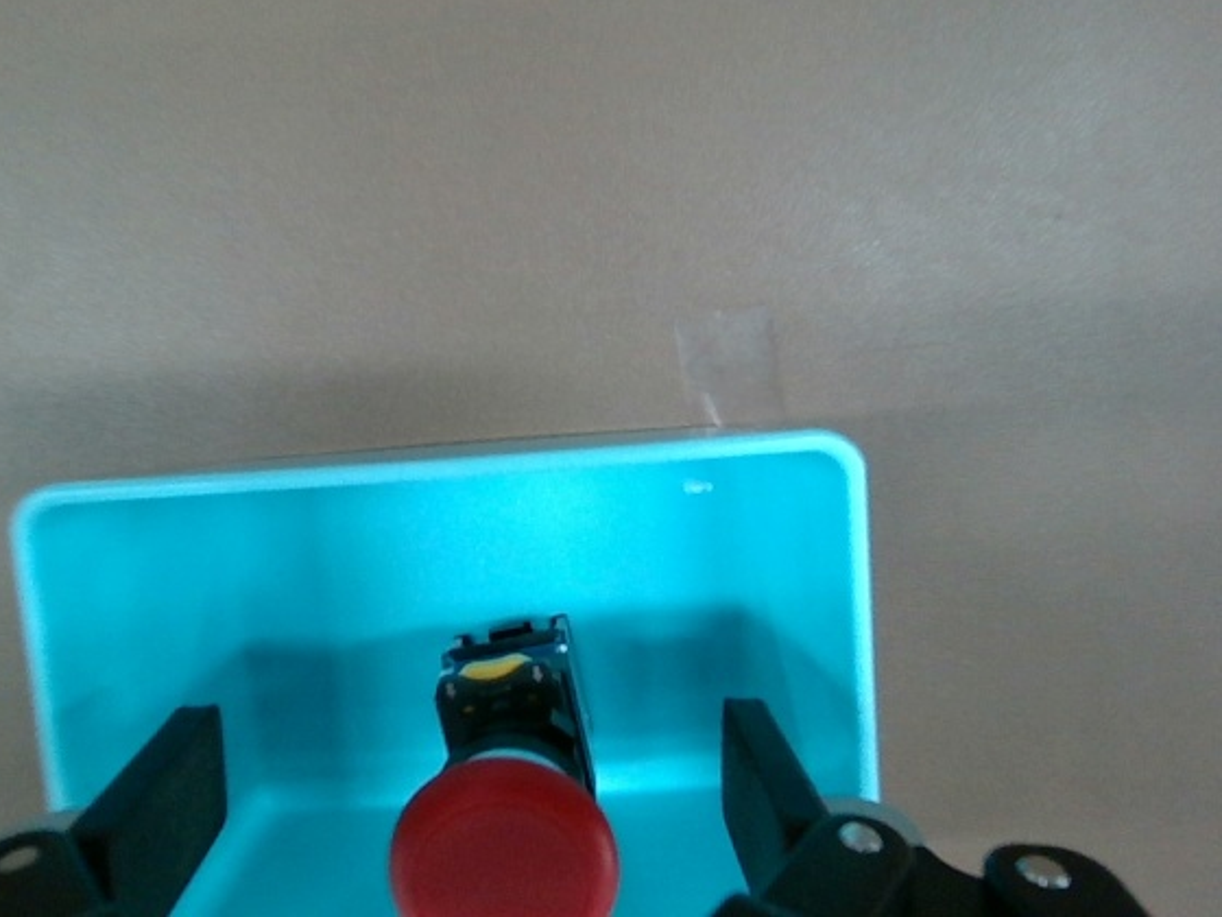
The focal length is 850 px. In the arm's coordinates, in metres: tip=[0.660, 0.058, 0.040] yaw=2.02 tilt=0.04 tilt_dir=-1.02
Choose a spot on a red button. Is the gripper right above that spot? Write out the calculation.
Red button: pixel (505, 839)
Where the gripper would land: (477, 722)
Gap right in the image ≈ 0.007 m
Gap up in the image ≈ -0.006 m
Image right, in the arm's axes = (cos(yaw), sin(yaw)) = (cos(2.02), sin(2.02)) = (-0.434, 0.901)
Image up, in the arm's axes = (-sin(yaw), cos(yaw)) = (-0.901, -0.434)
Move = gap right × image right + gap up × image up = 0.007 × (-0.434, 0.901) + (-0.006) × (-0.901, -0.434) = (0.002, 0.009) m
Target = tip + move = (0.660, 0.058) + (0.002, 0.009) = (0.662, 0.067) m
Distance to move = √(0.002² + 0.009²) = 0.009 m
Lined up (within 0.02 m)? 0.009 < 0.02, so yes
